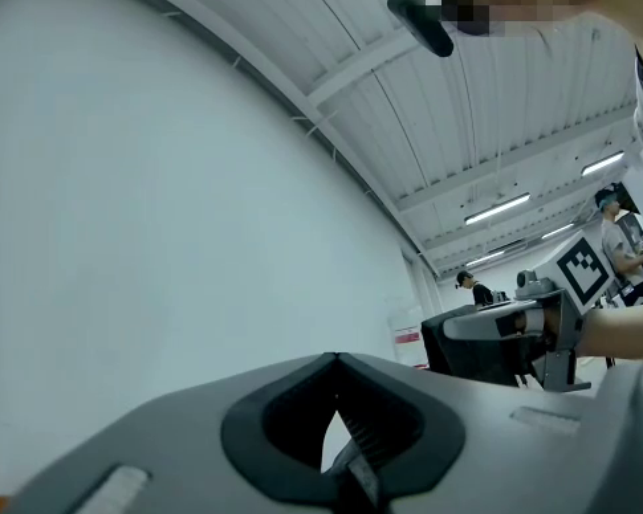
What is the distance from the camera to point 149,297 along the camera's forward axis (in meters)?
0.38

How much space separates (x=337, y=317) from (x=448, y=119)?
82.67 inches

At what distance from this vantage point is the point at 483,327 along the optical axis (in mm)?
167

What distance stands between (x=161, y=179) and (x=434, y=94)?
2.05 metres

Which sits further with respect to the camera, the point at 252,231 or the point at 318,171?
the point at 318,171

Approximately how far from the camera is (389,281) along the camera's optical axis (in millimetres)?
1783

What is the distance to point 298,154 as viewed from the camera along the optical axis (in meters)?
1.27

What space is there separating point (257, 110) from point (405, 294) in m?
2.10

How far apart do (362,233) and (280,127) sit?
3.350ft

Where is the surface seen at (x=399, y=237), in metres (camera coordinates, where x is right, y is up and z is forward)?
(1.246, 0.312, 3.055)

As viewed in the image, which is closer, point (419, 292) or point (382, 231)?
point (382, 231)

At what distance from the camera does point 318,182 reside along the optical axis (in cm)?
135.4

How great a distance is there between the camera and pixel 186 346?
40.7 cm

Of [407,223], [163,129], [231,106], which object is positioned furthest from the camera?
[407,223]

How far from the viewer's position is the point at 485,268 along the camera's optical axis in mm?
4540

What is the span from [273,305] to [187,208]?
414 millimetres

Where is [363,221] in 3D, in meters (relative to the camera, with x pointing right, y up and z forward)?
(0.390, 0.327, 1.810)

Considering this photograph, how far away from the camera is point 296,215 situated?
986 mm

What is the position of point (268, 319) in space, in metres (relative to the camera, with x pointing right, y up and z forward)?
(-0.174, -0.205, 0.630)

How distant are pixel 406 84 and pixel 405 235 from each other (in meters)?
2.50

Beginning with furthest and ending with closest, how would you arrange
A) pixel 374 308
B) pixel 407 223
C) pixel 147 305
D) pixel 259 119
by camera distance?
1. pixel 407 223
2. pixel 374 308
3. pixel 259 119
4. pixel 147 305

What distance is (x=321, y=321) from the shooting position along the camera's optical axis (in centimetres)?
83.6

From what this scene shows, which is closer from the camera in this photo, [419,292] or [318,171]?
[318,171]
